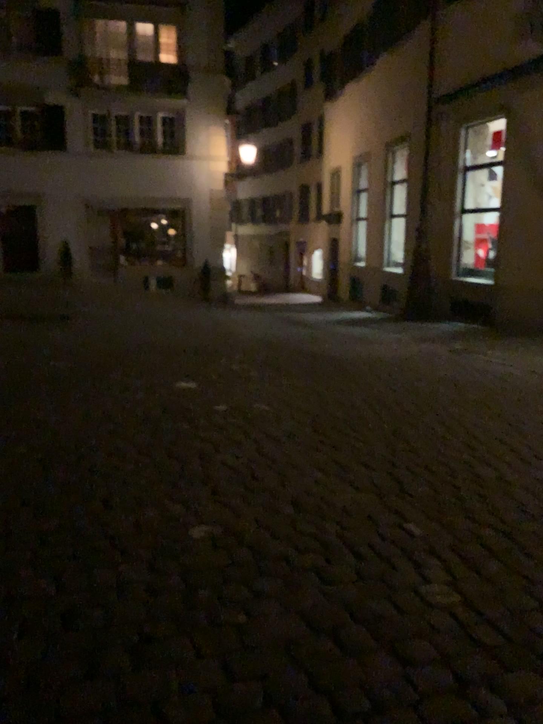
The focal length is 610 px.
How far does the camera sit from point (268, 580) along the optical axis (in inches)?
95.7

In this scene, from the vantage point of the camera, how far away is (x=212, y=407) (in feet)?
16.1

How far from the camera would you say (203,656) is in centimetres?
198

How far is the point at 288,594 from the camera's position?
234 centimetres

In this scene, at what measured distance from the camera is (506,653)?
2039 mm

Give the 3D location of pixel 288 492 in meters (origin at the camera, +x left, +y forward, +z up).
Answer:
(-0.10, 3.31, -0.75)

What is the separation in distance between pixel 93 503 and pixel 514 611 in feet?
6.51

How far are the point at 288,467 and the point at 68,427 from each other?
64.9 inches

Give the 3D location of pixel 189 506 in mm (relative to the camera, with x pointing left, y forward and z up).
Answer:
(410, 3084, -772)

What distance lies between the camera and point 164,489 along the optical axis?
328 centimetres

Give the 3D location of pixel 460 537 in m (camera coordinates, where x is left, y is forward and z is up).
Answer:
(-0.90, 2.86, -0.86)

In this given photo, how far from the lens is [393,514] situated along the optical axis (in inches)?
121

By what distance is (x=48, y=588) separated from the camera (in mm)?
2322

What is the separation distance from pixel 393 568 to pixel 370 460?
1310 mm

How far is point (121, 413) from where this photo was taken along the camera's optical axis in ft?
15.3
